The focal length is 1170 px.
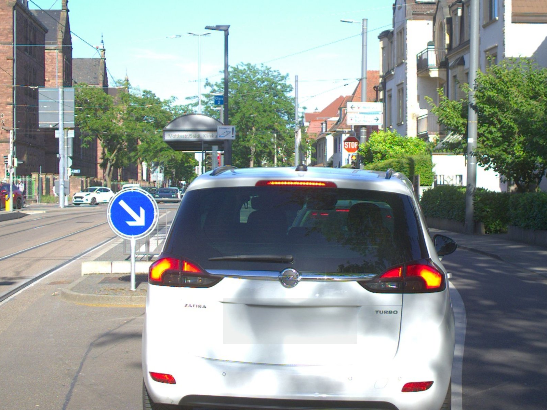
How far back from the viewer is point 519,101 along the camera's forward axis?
113 ft

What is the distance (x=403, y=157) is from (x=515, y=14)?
10.1 m

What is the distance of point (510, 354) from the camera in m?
11.2

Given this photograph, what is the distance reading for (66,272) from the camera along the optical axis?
1984 cm

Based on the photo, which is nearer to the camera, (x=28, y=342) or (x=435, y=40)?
(x=28, y=342)

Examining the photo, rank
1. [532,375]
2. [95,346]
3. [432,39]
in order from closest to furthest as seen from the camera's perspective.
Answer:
[532,375]
[95,346]
[432,39]

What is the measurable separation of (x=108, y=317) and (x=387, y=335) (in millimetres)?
7504

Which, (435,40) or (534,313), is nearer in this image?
(534,313)

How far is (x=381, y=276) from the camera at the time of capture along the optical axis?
6158 mm

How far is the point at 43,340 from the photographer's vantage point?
11.5 m

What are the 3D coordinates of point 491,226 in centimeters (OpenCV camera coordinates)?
(636, 61, 3417)

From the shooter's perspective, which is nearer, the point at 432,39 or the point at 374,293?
the point at 374,293

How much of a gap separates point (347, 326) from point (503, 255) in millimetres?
20165

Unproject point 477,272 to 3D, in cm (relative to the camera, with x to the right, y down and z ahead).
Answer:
(364, 120, 2089)

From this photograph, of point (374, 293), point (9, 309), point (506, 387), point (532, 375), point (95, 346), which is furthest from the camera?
point (9, 309)

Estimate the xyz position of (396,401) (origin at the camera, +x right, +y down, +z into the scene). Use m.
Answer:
(0.65, 1.03, 6.18)

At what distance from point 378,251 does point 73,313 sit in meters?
8.53

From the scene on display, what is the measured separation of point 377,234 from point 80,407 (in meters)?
2.91

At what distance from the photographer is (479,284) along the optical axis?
18736 mm

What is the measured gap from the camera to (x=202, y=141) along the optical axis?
32900 mm

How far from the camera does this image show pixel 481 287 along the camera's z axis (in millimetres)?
18029

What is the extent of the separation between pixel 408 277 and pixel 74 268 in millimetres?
15043

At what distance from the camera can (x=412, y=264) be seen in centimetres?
628
